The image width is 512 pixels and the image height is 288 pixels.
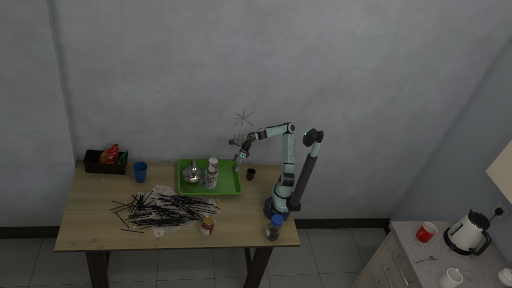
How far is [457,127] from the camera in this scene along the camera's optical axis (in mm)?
2608

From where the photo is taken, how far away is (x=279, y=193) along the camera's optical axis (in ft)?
7.17

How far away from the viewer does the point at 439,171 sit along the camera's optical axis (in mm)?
2762

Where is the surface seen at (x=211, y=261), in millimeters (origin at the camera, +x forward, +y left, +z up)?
(2857, 332, -876)

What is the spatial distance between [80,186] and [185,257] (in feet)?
3.25

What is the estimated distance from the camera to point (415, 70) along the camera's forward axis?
2278mm

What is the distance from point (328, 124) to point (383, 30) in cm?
67.2

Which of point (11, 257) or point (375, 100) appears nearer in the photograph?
point (375, 100)

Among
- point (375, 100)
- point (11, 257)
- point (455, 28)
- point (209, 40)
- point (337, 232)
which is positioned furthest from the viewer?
point (337, 232)

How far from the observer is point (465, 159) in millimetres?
2528

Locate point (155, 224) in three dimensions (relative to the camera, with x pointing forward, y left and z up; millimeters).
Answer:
(2122, 556, -446)

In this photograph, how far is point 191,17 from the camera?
186.0 centimetres

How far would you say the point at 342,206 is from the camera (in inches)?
122.55

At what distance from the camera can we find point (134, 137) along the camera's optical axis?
2.31m

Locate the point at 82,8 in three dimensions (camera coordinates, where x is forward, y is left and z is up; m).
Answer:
(1.757, 0.796, 0.621)

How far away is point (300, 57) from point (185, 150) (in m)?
0.93

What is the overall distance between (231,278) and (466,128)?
75.63 inches

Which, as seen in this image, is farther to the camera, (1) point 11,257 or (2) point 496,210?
(1) point 11,257

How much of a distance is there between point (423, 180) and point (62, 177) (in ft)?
8.35

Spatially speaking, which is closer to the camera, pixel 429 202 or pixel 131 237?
pixel 131 237

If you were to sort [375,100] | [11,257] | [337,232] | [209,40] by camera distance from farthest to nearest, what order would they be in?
[337,232], [11,257], [375,100], [209,40]

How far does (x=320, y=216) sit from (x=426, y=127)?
109.6cm

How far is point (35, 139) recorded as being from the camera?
2158mm
